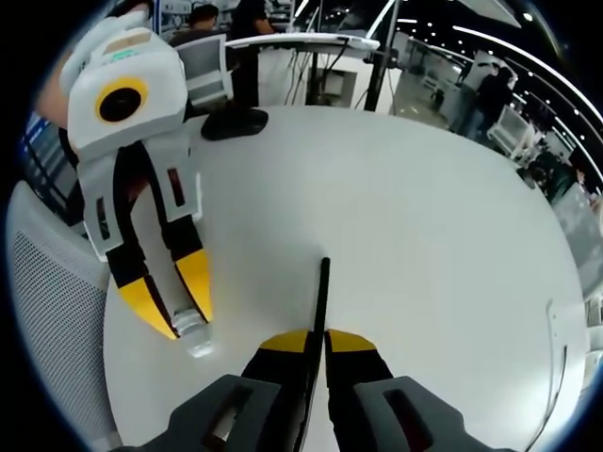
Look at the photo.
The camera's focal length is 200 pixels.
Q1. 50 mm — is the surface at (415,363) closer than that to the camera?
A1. no

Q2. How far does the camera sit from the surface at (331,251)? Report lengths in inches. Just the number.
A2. 6.2

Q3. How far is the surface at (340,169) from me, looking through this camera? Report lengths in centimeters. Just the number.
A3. 21.5

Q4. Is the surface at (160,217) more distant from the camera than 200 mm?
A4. no

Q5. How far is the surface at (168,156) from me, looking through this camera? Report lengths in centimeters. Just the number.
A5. 9.6

